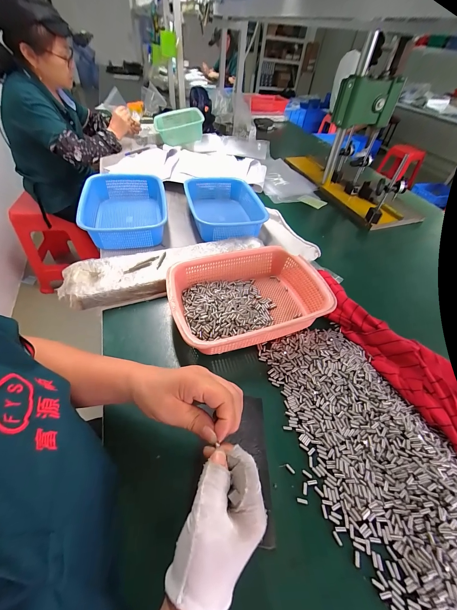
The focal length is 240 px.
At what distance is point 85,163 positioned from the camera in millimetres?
931

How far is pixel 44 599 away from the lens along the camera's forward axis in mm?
144

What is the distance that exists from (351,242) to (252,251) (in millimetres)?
405

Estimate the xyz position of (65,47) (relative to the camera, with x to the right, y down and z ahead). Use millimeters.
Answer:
(-539, -848, 795)

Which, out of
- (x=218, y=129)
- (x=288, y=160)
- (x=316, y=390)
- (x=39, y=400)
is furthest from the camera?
(x=218, y=129)

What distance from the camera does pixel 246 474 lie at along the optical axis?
0.707 ft

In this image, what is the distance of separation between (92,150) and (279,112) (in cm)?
132.4

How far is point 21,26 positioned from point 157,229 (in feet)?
2.611

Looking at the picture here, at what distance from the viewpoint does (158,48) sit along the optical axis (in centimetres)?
121.8

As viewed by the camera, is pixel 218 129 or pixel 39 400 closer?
pixel 39 400

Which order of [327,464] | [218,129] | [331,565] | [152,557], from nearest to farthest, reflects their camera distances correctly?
1. [152,557]
2. [331,565]
3. [327,464]
4. [218,129]

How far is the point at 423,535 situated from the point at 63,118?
4.607ft

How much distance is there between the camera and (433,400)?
37.8 centimetres

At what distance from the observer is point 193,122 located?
1.021m

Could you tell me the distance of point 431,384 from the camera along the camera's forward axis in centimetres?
39.3

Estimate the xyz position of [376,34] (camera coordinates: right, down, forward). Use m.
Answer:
(0.397, -0.728, 0.649)

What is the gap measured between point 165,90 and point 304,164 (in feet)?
5.237

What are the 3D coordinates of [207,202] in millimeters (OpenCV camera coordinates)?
(-71, -344, 808)

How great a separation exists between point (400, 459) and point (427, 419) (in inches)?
3.41

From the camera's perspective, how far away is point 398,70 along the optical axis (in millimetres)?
751

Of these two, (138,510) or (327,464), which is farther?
(327,464)

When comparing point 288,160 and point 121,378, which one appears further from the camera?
point 288,160

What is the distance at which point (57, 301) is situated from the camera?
1.473m
